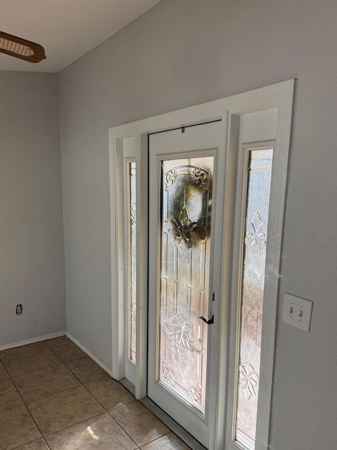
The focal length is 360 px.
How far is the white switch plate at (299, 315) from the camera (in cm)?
154.0
